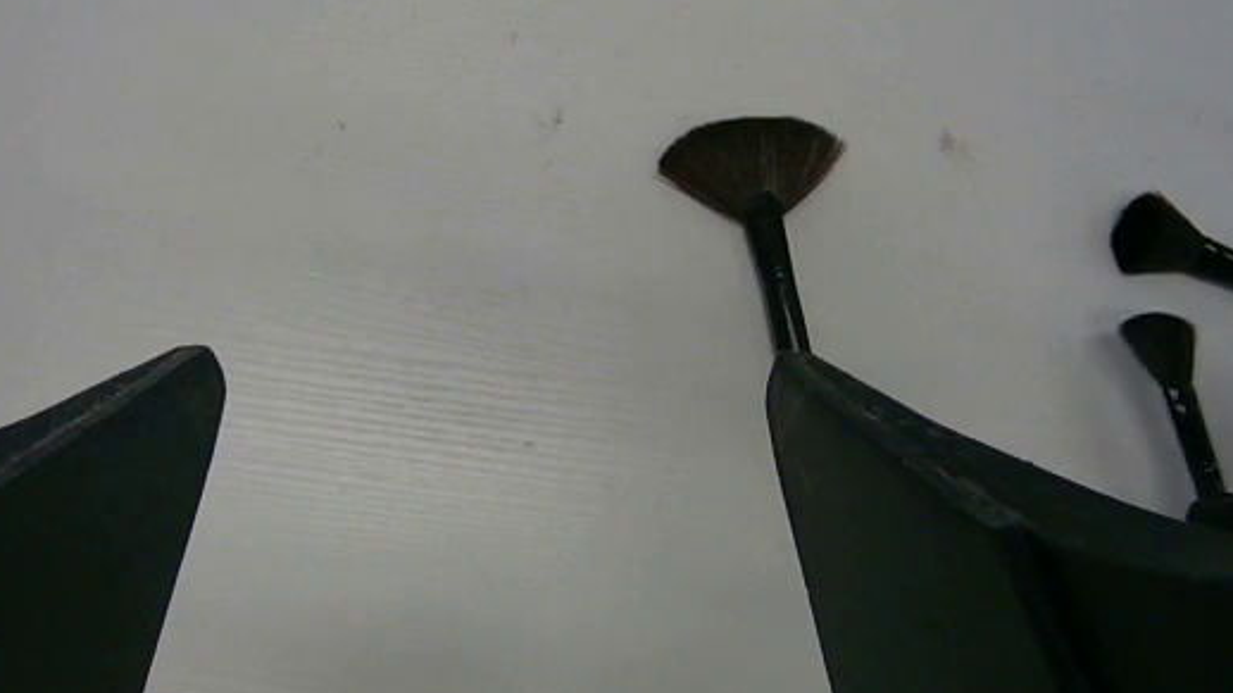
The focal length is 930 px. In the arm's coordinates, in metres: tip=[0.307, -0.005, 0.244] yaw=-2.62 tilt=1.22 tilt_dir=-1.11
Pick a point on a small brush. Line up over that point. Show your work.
Small brush: pixel (1160, 336)
Going straight down, the gripper lands at: (424, 495)
Error right in the picture ≈ 0.325 m
Error up in the picture ≈ 0.073 m
Picture right, in the arm's axes = (cos(yaw), sin(yaw)) = (cos(-2.62), sin(-2.62)) = (-0.867, -0.498)
Picture up, in the arm's axes = (-sin(yaw), cos(yaw)) = (0.498, -0.867)
Move = error right · picture right + error up · picture up = 0.325 · (-0.867, -0.498) + 0.073 · (0.498, -0.867) = (-0.245, -0.225) m
Target = tip + move = (0.307, -0.005) + (-0.245, -0.225) = (0.062, -0.230) m
Distance to move = √((-0.245)² + (-0.225)²) = 0.333 m
Lined up before moving (within 0.02 m)? 0.333 ≥ 0.02, so no
